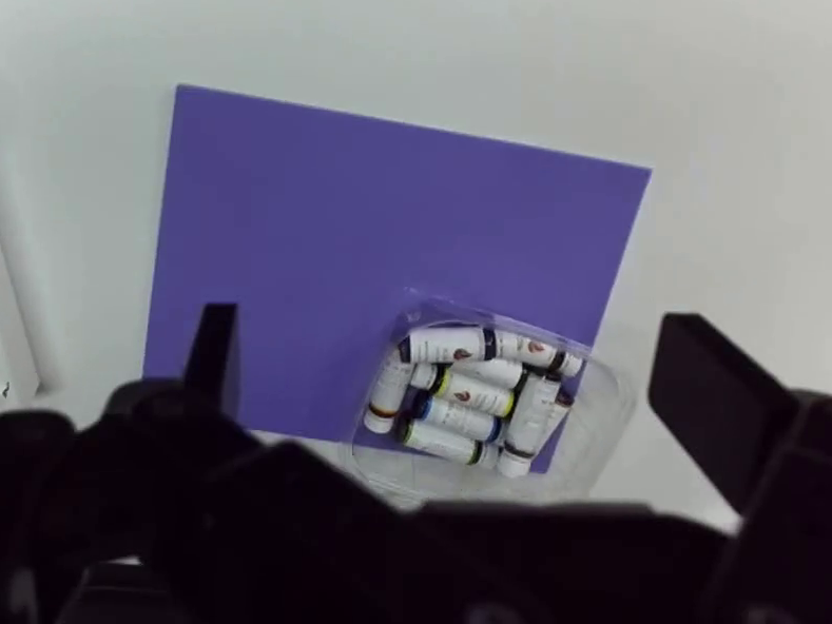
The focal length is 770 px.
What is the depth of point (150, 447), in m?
0.107
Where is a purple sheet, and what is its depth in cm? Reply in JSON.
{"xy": [336, 209], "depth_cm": 53.8}
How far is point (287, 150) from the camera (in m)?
0.523
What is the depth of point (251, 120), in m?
0.516
